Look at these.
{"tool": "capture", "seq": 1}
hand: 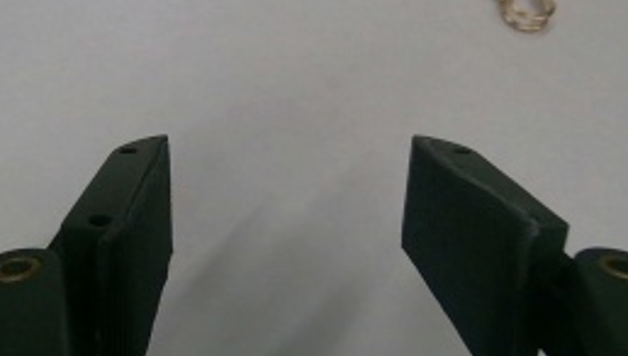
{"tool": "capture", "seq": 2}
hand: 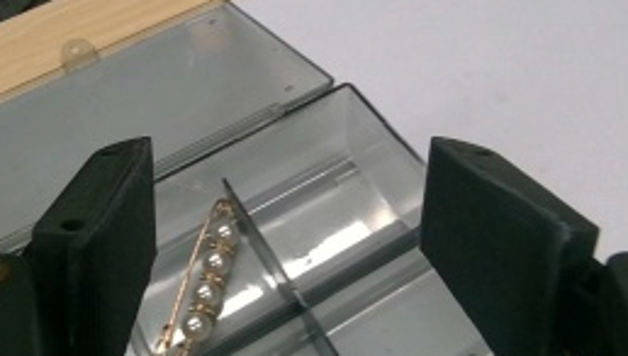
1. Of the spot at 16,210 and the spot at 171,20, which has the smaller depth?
Comparing the spot at 16,210 with the spot at 171,20, the nearer to the camera is the spot at 16,210.
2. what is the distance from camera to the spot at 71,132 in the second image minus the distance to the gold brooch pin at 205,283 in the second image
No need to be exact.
How much farther the spot at 71,132 in the second image is than the gold brooch pin at 205,283 in the second image from the camera: 4 centimetres.
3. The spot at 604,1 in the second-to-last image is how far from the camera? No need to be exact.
The camera's distance to the spot at 604,1 in the second-to-last image comes out to 18 centimetres.
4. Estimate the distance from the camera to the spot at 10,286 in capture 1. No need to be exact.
The depth of the spot at 10,286 in capture 1 is 6 centimetres.
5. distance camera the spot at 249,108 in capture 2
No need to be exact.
Seen from the camera, the spot at 249,108 in capture 2 lies at a depth of 23 centimetres.
